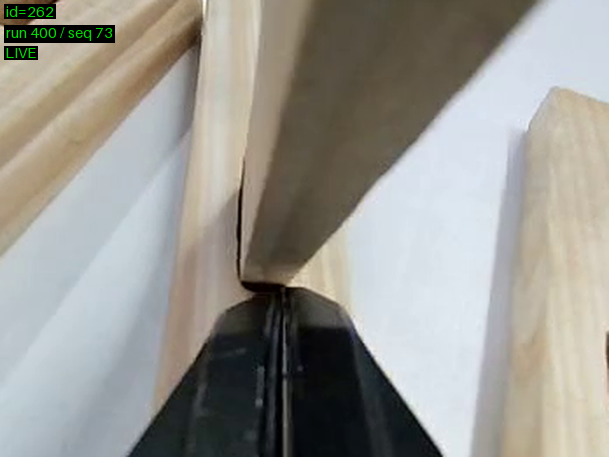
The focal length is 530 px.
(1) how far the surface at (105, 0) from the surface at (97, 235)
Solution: 0.069 metres
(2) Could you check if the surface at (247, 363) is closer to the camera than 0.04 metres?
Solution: No
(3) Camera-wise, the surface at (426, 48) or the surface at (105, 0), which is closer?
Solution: The surface at (426, 48)
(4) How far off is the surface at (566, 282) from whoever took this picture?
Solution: 0.124 metres
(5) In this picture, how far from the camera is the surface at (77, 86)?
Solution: 0.136 metres
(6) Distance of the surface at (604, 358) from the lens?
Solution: 0.112 metres
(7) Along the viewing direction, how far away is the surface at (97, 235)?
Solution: 0.134 metres
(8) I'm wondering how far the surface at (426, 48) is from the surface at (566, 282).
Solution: 0.101 metres
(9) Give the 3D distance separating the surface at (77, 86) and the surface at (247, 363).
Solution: 0.099 metres
